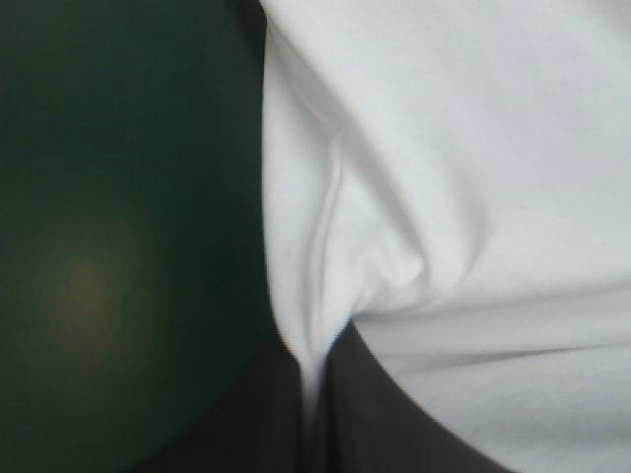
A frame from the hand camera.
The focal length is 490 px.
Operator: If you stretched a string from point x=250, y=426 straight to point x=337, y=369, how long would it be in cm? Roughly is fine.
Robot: 2
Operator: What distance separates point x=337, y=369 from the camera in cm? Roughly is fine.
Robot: 9
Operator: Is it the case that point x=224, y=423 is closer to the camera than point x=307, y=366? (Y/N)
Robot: Y
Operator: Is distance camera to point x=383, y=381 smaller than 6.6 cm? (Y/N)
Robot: N
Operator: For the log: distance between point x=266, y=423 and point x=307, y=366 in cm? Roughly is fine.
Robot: 3
